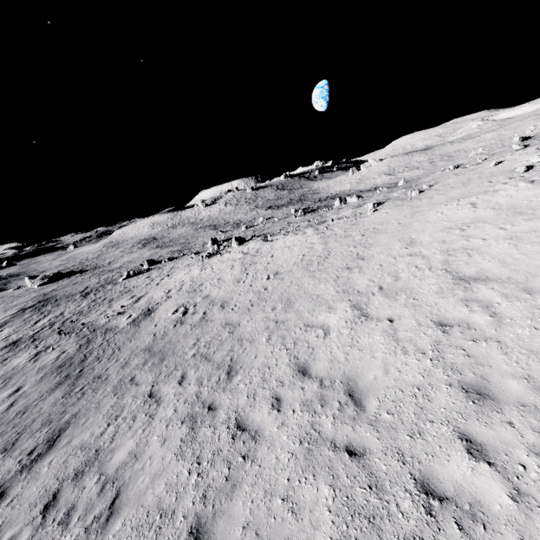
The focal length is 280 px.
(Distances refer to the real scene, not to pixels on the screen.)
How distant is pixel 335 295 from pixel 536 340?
19.6ft

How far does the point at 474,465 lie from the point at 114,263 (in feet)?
227

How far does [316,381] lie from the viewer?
7.36m

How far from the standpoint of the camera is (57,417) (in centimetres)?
997

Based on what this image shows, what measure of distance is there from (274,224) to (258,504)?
148 feet

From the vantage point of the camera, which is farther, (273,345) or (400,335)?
(273,345)

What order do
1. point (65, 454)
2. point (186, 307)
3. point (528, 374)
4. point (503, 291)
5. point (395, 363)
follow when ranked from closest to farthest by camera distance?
point (528, 374)
point (395, 363)
point (503, 291)
point (65, 454)
point (186, 307)

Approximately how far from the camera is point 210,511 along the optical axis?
17.4ft

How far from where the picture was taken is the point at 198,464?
6337 mm

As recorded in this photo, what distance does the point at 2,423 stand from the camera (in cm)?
1073

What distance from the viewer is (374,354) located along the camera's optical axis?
7471 millimetres

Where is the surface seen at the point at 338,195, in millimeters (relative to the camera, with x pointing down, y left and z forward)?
(-19259, -17645, 71566)

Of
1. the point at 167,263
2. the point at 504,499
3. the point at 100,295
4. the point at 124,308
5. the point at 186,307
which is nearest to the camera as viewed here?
the point at 504,499

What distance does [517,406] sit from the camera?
499 cm

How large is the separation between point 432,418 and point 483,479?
116 centimetres

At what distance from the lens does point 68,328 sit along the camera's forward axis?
21.5 meters

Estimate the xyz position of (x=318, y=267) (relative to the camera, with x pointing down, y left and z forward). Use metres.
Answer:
(-0.14, -2.50, 14.36)

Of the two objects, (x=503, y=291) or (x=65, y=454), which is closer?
(x=503, y=291)

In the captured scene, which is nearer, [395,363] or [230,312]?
[395,363]

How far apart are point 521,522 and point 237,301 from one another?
1209cm

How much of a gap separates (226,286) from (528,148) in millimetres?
18707

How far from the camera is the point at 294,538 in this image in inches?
177

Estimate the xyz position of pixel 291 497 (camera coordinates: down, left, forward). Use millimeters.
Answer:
(4102, -387, 5041)
